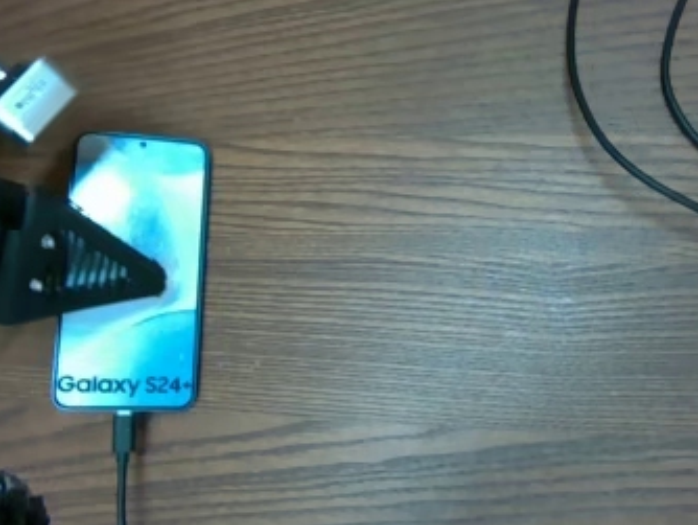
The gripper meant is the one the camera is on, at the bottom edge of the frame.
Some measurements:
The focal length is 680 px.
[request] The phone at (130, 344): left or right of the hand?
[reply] left
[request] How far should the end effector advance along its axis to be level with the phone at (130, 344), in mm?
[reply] 260
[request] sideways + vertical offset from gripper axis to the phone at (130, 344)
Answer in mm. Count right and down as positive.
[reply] (-150, 128)
